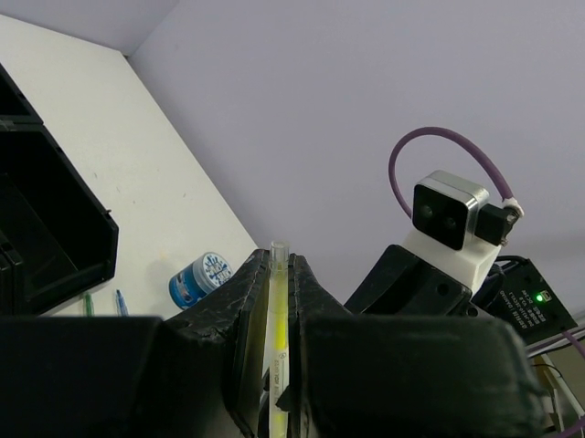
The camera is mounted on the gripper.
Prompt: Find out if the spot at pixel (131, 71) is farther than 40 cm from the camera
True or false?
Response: True.

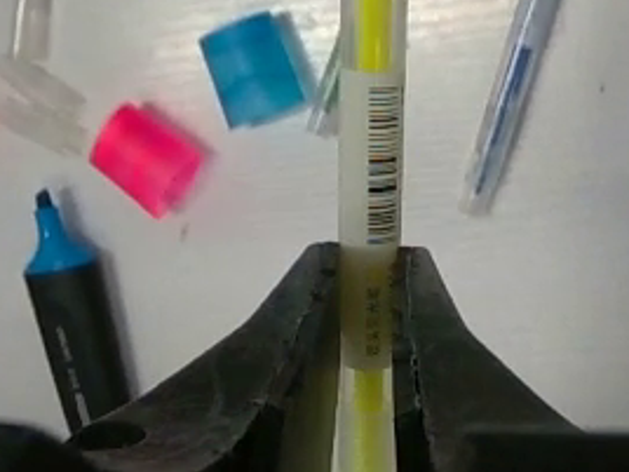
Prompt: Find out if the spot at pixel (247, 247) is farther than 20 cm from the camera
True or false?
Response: True.

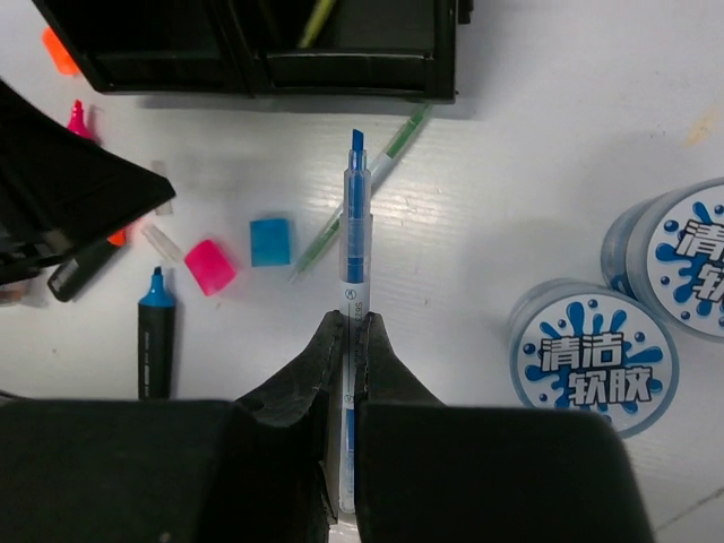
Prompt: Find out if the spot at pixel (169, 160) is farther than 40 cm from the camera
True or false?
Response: False.

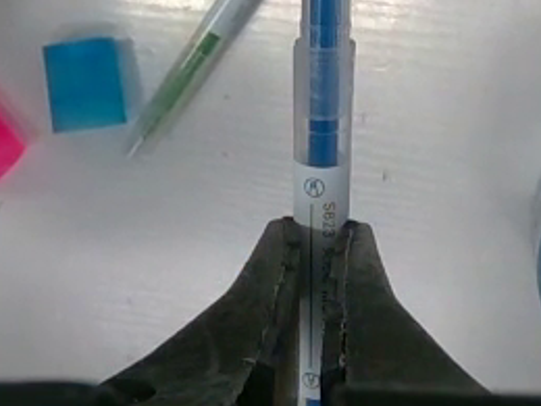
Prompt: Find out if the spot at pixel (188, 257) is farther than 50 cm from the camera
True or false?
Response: False.

